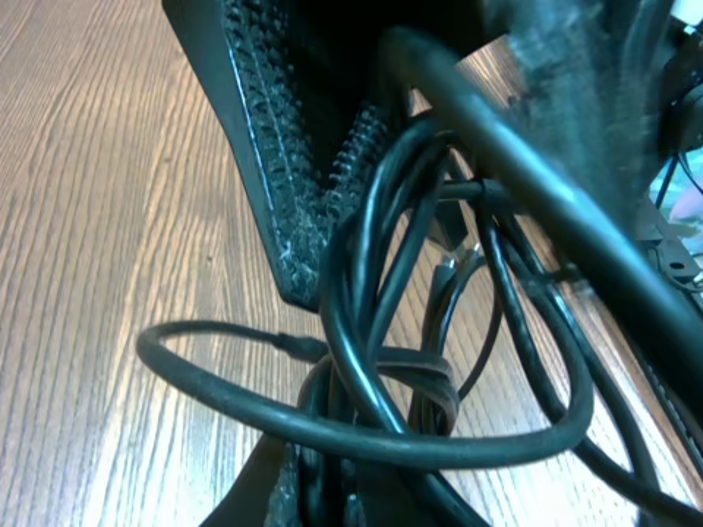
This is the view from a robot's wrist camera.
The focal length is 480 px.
Operator: Give the depth of the spot at 73,316 relative to the camera. Answer in inches. Round it. Spell it out.
Robot: thirteen inches
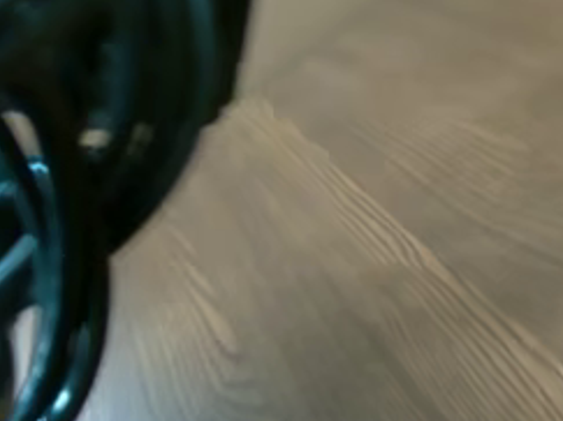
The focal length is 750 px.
Operator: Give the depth of the spot at 397,197 relative to the camera. Answer in inches. Round it. Spell it out.
Robot: twenty-five inches
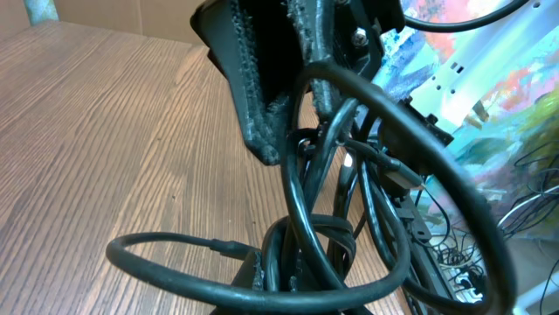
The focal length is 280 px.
Operator: Give the depth of the spot at 93,283 relative to the camera. Answer in inches. Round it. Spell it out.
Robot: twelve inches
